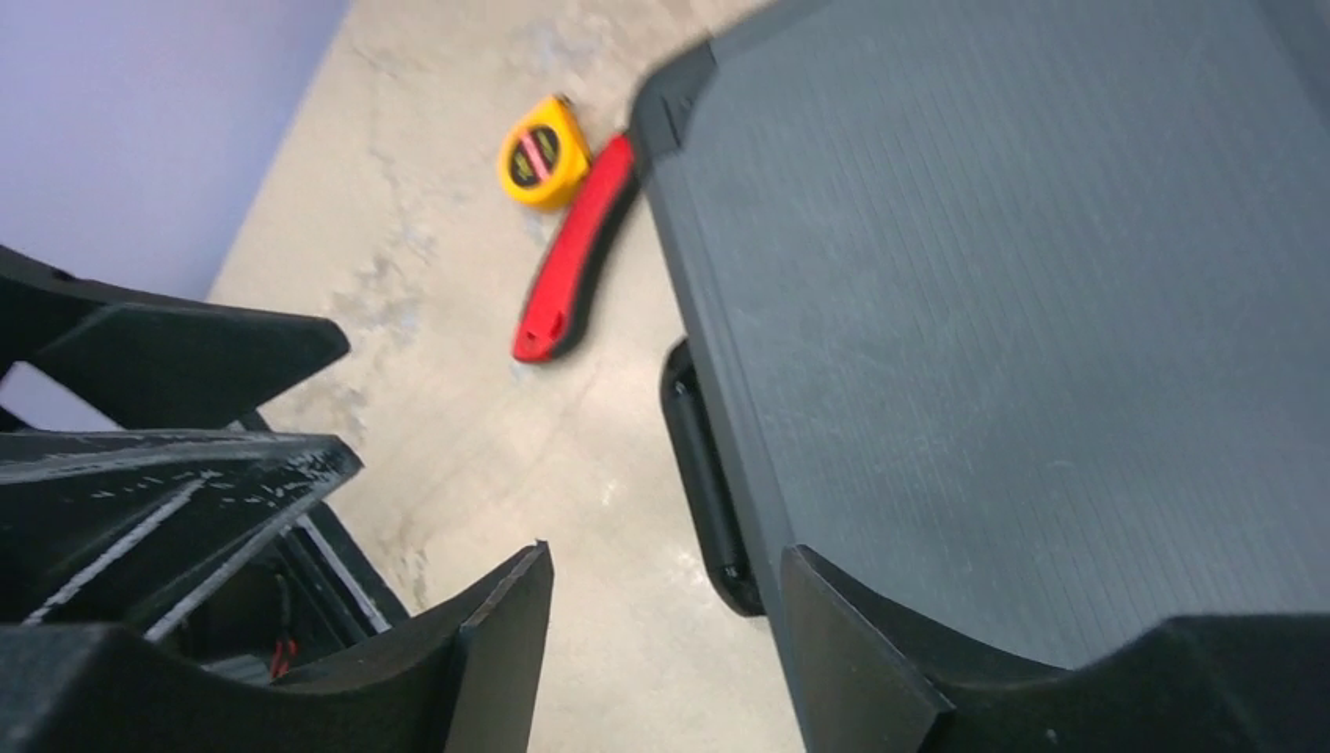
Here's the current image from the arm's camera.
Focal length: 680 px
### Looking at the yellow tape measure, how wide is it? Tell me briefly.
About 0.059 metres.

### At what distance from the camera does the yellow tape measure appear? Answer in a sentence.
It's 0.406 metres away.

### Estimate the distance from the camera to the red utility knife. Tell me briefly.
Roughly 0.390 metres.

